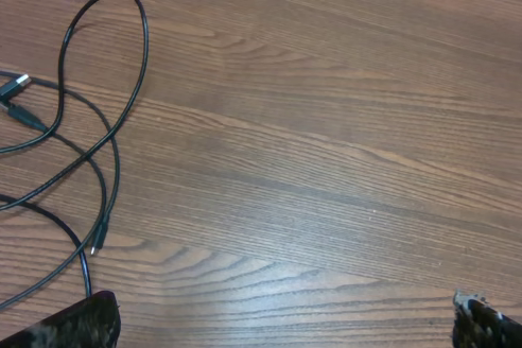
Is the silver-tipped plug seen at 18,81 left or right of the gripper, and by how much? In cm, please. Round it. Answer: 29 centimeters left
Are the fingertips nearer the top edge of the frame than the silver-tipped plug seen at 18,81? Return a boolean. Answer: false
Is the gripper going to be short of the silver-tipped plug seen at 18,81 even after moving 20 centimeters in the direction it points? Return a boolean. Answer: true
